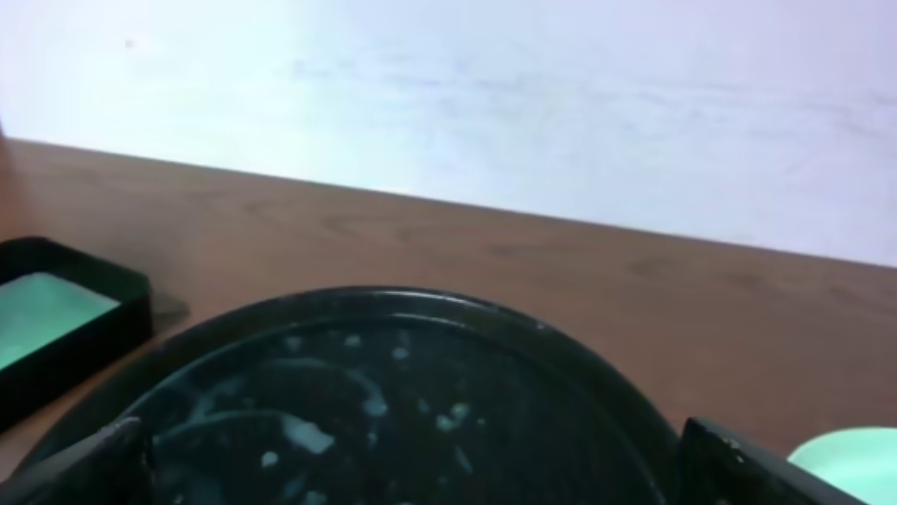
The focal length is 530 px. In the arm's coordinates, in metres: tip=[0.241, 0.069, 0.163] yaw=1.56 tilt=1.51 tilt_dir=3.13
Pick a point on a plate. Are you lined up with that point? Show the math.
Plate: pixel (868, 466)
Where the gripper would land, going straight down: below the picture
Gap right in the picture: about 0.242 m
Gap up in the picture: about 0.133 m
Picture right, in the arm's axes = (cos(yaw), sin(yaw)) = (cos(1.56), sin(1.56)) = (0.011, 1.000)
Picture up, in the arm's axes = (-sin(yaw), cos(yaw)) = (-1.000, 0.011)
Move = gap right * picture right + gap up * picture up = 0.242 * (0.011, 1.000) + 0.133 * (-1.000, 0.011) = (-0.130, 0.243) m
Goal = tip + move = (0.241, 0.069) + (-0.130, 0.243) = (0.111, 0.312) m
Length of the move = sqrt((-0.130)^2 + 0.243^2) = 0.276 m
Lined up (within 0.02 m)? 0.276 >= 0.02, so no
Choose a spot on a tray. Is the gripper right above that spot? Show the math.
Tray: pixel (378, 419)
Where the gripper would land, going straight down: below the picture
Gap right in the picture: about -0.024 m
Gap up in the picture: about 0.179 m
Picture right, in the arm's axes = (cos(yaw), sin(yaw)) = (cos(1.56), sin(1.56)) = (0.011, 1.000)
Picture up, in the arm's axes = (-sin(yaw), cos(yaw)) = (-1.000, 0.011)
Move = gap right * picture right + gap up * picture up = -0.024 * (0.011, 1.000) + 0.179 * (-1.000, 0.011) = (-0.179, -0.022) m
Goal = tip + move = (0.241, 0.069) + (-0.179, -0.022) = (0.062, 0.047) m
Length of the move = sqrt((-0.179)^2 + (-0.022)^2) = 0.180 m
Lined up (within 0.02 m)? 0.180 >= 0.02, so no
